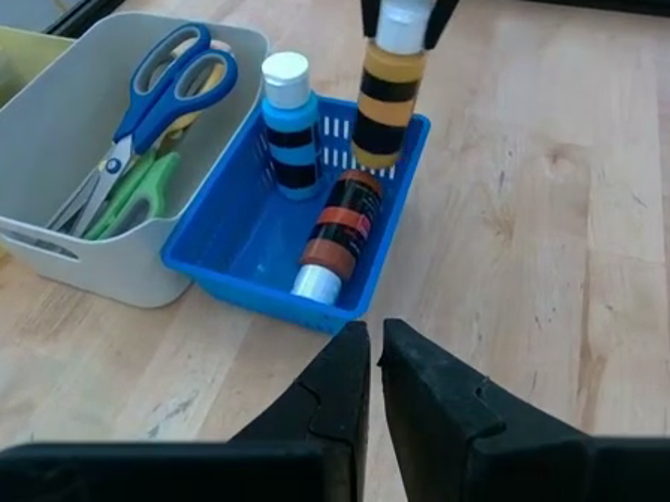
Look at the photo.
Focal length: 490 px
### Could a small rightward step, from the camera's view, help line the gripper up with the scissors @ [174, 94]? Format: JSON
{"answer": "no"}

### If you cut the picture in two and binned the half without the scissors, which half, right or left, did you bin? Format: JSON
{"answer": "right"}

